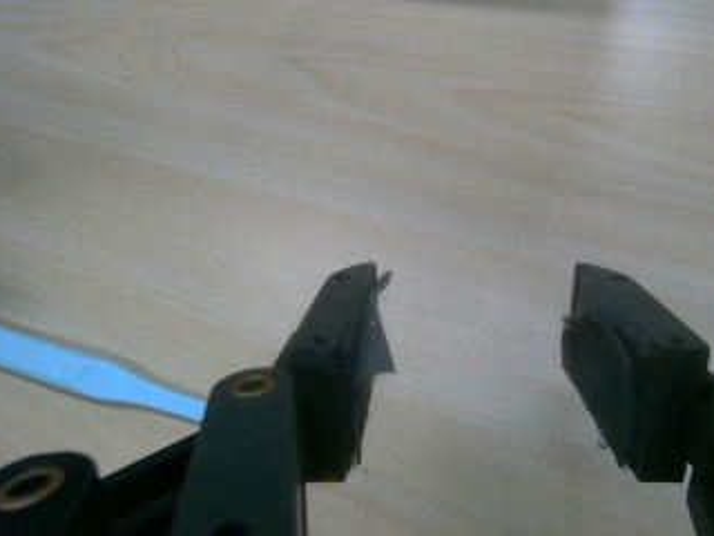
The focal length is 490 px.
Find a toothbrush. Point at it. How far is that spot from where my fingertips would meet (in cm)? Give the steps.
Where the fingertips would meet: pixel (468, 296), depth ≈ 11.2 cm
Toothbrush: pixel (70, 374), depth ≈ 16.9 cm
Ahead = object depth - fingertip depth = 16.9 - 11.2 = 5.7 cm
Right of the fingertips ≈ -13.5 cm
Down from the fingertips ≈ 3.1 cm
Straight-line distance = √(ahead² + right² + down²) = √(5.7² + (-13.5)² + 3.1²) = 15.0 cm
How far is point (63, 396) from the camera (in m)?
0.17
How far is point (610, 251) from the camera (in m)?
0.15
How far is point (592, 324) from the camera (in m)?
0.09
